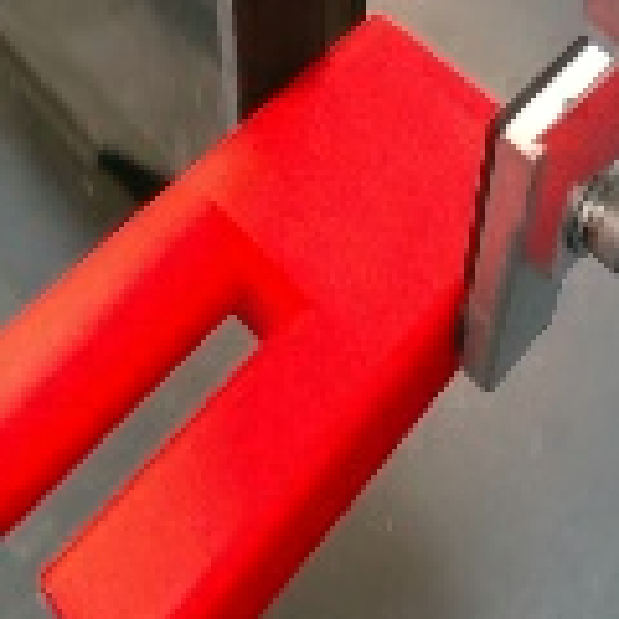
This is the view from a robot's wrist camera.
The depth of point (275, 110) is fifteen centimetres.
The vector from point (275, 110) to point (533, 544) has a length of ten centimetres.
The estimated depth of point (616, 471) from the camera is twenty-one centimetres.
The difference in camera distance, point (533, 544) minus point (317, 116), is four centimetres.
